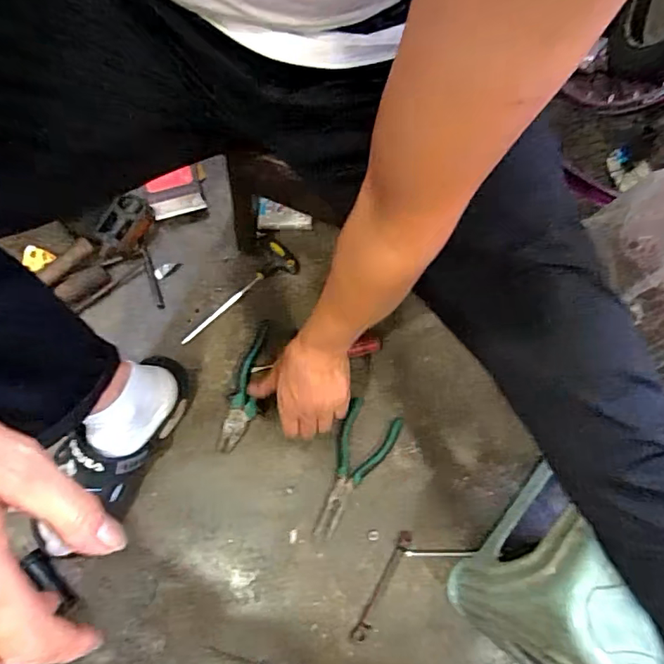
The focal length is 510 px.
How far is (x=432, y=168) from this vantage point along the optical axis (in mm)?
304

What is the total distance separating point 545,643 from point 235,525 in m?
0.383

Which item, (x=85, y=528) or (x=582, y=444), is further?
(x=582, y=444)

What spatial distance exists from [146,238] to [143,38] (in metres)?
0.439

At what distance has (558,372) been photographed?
431mm

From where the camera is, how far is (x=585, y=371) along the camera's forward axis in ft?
1.360

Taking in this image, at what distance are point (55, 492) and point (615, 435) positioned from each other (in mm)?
393

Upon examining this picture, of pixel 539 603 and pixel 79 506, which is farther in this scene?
pixel 539 603

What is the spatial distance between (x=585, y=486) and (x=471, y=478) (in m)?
0.283

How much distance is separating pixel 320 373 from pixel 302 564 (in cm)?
26.2

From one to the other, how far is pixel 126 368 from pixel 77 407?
0.108 meters

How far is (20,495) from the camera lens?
21.7 cm

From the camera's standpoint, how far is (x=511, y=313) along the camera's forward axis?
45.7 cm

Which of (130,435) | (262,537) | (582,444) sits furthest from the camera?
(262,537)

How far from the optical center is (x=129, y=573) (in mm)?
653

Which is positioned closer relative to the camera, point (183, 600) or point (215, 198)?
point (183, 600)

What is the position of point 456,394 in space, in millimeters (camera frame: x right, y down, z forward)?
(180, 91, 740)

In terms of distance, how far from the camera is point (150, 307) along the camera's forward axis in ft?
2.520

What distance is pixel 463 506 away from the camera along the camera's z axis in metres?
0.695

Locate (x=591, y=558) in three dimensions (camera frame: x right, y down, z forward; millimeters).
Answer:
(238, 207, 470)

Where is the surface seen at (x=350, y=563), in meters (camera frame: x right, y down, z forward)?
(0.024, 0.301, 0.665)

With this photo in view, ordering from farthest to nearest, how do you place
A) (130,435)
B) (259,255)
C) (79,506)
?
(259,255) → (130,435) → (79,506)

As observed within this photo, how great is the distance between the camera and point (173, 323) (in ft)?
2.505
